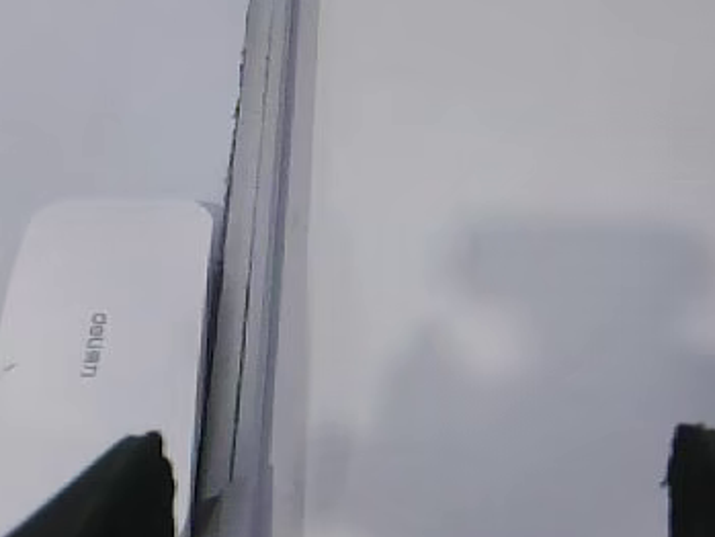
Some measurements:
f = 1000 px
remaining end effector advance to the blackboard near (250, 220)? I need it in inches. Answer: 10.1 inches
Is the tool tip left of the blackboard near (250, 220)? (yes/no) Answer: no
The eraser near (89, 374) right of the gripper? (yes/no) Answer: no
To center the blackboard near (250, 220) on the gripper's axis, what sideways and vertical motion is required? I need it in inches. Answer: left by 2.3 inches / down by 2.4 inches
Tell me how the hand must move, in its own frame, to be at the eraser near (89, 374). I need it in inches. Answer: left by 3.9 inches / down by 3.1 inches / forward by 6.8 inches
